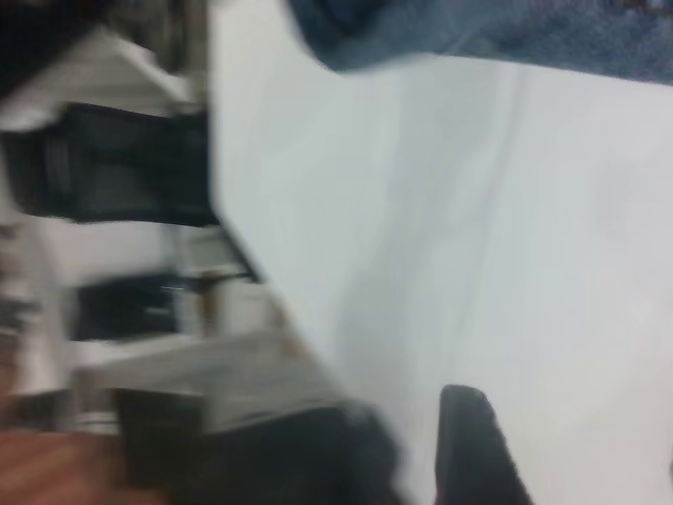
[INFO] camera distance difference the point at x=203, y=294 vs the point at x=591, y=244: 2.558 m
[INFO] the point at x=272, y=67 camera distance: 0.556 m
[INFO] the point at x=636, y=112 / the point at x=328, y=296 distance: 0.307 m
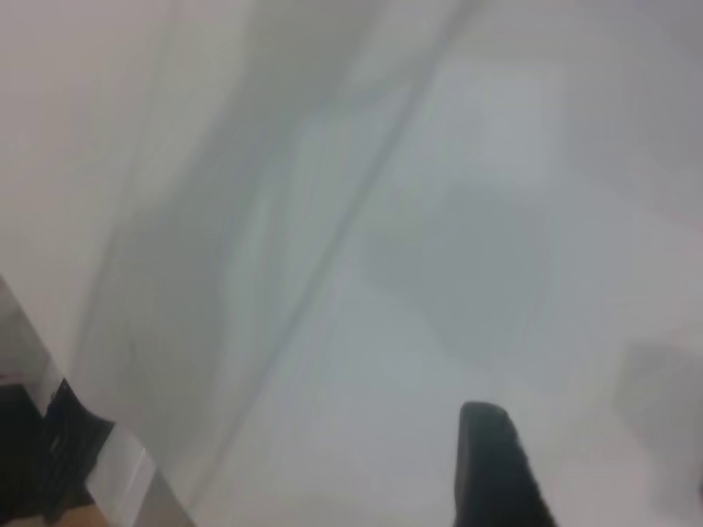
[INFO] camera distance difference the point at x=116, y=163 vs the point at x=532, y=490: 0.262 m
[INFO] the point at x=520, y=178 camera distance: 0.206 m
[INFO] the point at x=116, y=163 / the point at x=520, y=178 distance: 0.230 m
